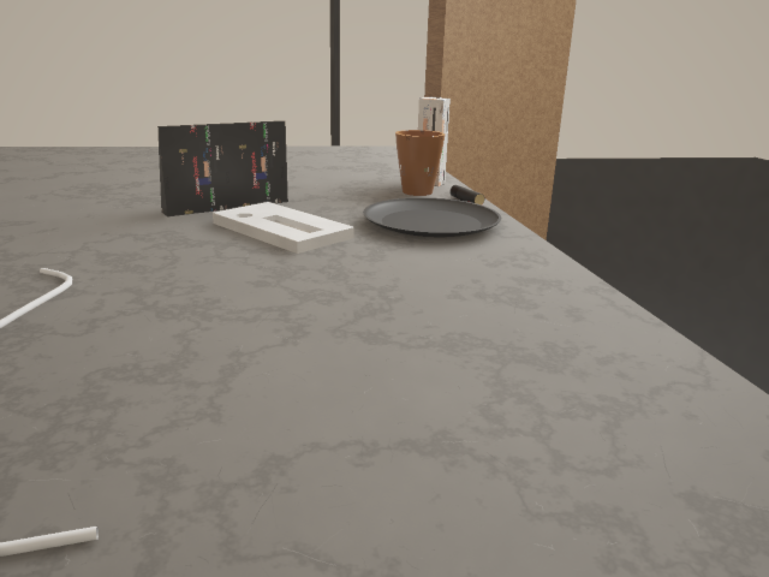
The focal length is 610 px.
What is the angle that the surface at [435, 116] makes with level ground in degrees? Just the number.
90
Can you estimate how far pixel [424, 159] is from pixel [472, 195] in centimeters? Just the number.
7.0
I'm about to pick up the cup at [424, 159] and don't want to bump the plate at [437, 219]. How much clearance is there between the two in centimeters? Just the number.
5.5
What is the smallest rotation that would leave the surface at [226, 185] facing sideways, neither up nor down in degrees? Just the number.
0
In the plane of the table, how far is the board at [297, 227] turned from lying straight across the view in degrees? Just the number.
43
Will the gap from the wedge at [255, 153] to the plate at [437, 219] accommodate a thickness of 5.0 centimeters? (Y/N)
Y
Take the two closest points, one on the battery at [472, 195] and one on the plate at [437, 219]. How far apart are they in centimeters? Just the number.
2.7
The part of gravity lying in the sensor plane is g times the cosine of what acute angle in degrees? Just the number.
21
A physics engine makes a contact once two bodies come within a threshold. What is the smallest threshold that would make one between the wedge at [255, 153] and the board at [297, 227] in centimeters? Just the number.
3.0
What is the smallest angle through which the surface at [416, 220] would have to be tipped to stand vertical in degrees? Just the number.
90
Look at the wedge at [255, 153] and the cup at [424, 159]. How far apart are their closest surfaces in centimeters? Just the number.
13.0
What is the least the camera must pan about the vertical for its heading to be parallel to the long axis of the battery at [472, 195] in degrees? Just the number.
27
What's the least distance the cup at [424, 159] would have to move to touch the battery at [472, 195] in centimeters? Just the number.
2.2
